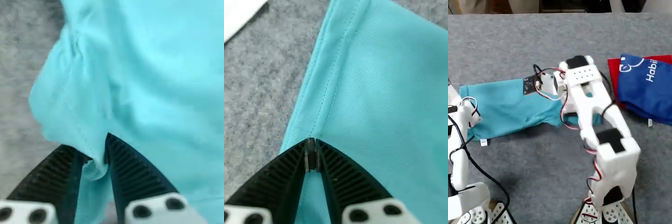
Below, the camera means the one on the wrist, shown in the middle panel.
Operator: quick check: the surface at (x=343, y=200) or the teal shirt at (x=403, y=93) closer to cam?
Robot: The surface at (x=343, y=200)
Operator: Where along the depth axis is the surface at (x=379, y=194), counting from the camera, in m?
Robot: Approx. 0.086 m
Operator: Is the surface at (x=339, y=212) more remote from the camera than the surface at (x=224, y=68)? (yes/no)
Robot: No
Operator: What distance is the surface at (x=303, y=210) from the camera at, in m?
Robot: Approx. 0.132 m
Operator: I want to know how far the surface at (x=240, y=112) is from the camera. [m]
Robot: Approx. 0.128 m
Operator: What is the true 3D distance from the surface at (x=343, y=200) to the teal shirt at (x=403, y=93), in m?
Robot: Approx. 0.082 m
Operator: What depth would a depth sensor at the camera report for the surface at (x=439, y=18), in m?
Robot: Approx. 0.141 m
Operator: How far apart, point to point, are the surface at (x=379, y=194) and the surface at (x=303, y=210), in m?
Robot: Approx. 0.065 m
